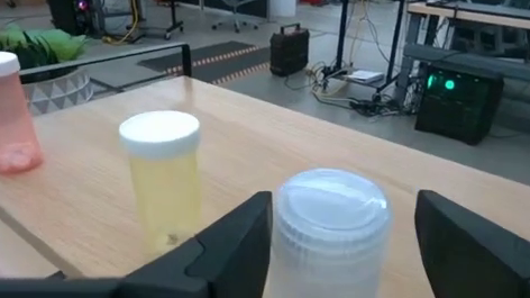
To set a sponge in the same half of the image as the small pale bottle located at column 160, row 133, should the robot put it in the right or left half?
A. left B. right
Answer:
A
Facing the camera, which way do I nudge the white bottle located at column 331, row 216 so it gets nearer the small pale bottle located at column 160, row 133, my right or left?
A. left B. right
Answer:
B
